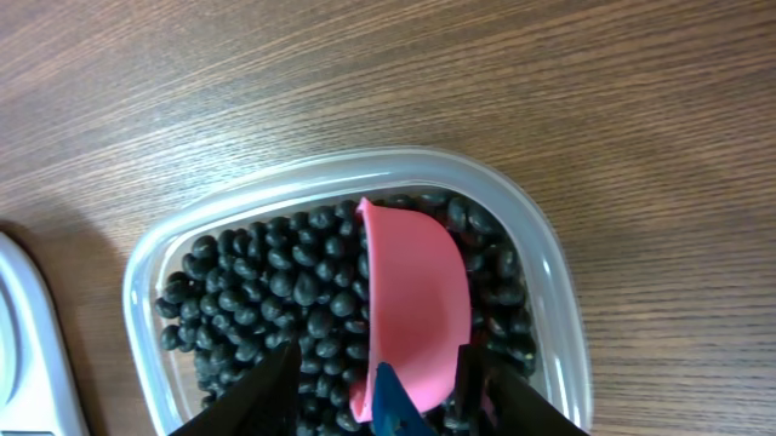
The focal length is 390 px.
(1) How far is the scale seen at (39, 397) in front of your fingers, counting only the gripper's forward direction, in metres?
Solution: 0.121 metres.
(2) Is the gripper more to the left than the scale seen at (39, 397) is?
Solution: No.
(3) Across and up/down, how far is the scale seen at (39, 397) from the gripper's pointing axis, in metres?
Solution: 0.241 metres left and 0.156 metres down.
